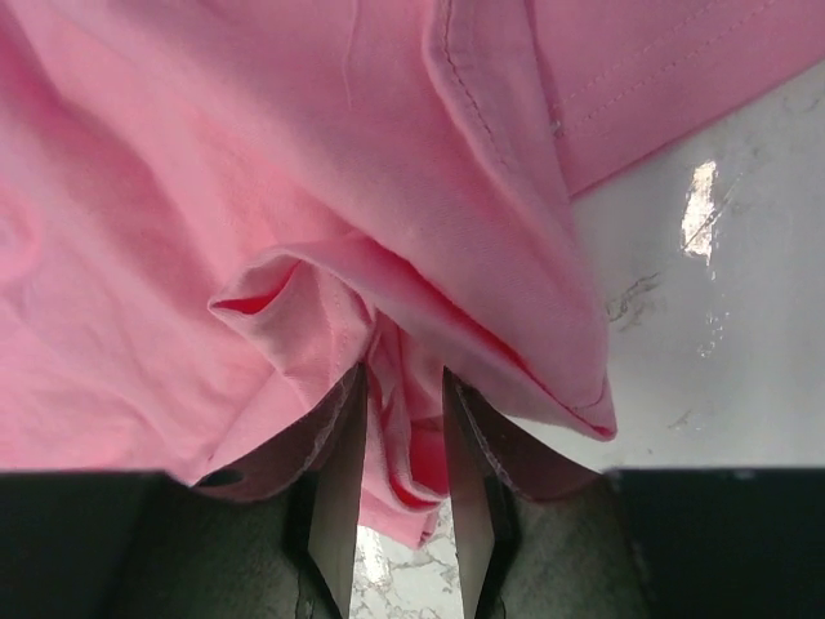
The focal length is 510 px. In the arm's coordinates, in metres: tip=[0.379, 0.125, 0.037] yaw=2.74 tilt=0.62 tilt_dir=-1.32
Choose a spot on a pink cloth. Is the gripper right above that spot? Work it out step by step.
Pink cloth: at (339, 179)
Where the gripper would land: (411, 371)
Gap right in the image ≈ -0.007 m
Gap up in the image ≈ 0.059 m
Image right, in the arm's axes = (cos(yaw), sin(yaw)) = (cos(2.74), sin(2.74)) = (-0.920, 0.391)
Image up, in the arm's axes = (-sin(yaw), cos(yaw)) = (-0.391, -0.920)
Move = gap right × image right + gap up × image up = -0.007 × (-0.920, 0.391) + 0.059 × (-0.391, -0.920) = (-0.017, -0.057) m
New position = tip + move = (0.379, 0.125) + (-0.017, -0.057) = (0.362, 0.068) m
Length of the move = √((-0.017)² + (-0.057)²) = 0.059 m
Lined up (within 0.02 m)? 0.059 ≥ 0.02, so no
